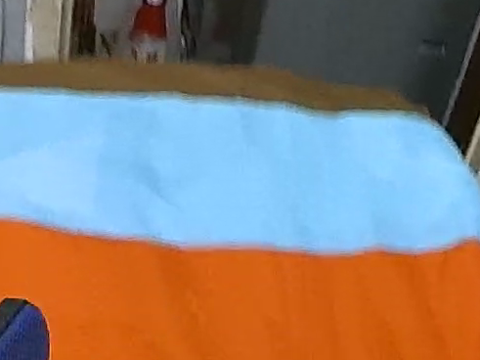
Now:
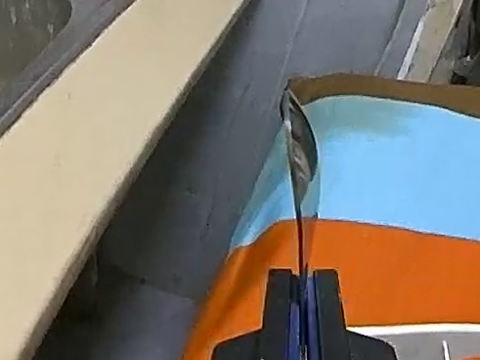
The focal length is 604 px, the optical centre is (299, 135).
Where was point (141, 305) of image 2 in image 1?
out of view
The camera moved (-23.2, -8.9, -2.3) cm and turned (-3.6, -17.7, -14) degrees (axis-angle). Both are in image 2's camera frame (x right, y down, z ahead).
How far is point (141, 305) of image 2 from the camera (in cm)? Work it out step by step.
Same point in image 1: out of view, so can't triangulate
Depth ≈ 113.5 cm
